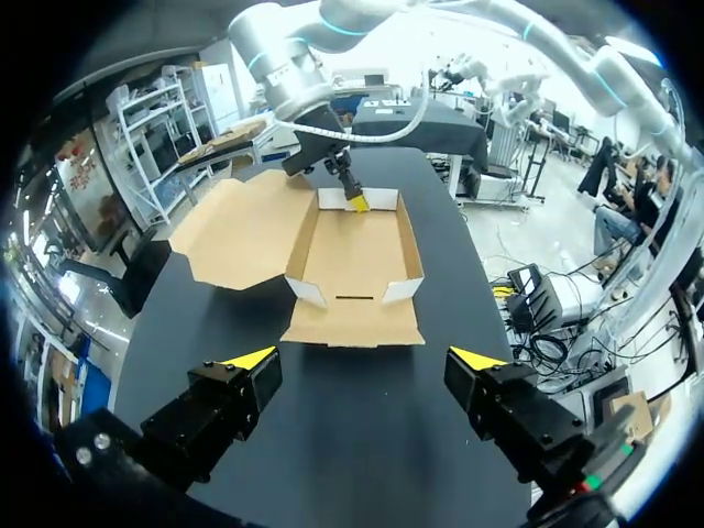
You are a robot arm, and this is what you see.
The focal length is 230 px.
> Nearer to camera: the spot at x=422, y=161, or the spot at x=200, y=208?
spot at x=200, y=208
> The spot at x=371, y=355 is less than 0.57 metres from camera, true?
Yes
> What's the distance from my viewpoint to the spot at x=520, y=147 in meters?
1.324
